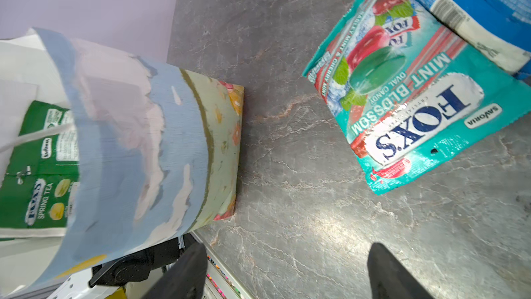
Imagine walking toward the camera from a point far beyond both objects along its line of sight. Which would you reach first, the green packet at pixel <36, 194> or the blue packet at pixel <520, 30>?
the green packet
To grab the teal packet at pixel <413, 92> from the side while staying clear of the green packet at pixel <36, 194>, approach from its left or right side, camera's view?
right
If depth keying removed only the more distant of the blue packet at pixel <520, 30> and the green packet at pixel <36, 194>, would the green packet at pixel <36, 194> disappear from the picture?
yes
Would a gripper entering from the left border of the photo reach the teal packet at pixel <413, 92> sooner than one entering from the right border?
no
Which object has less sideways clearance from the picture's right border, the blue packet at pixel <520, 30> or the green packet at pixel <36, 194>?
the blue packet
